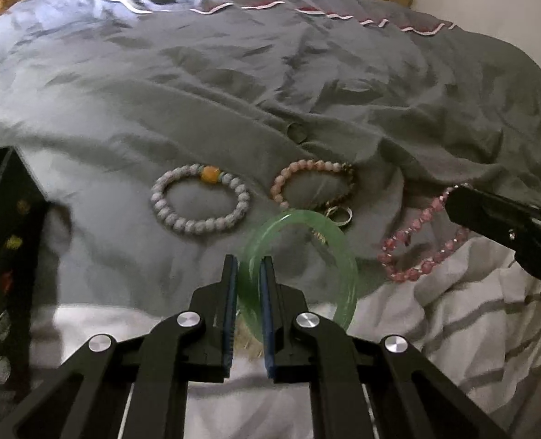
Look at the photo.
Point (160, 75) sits 24.8 centimeters from the camera.
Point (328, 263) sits 19.8 centimeters from the camera.
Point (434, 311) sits 16.9 centimeters from the camera.
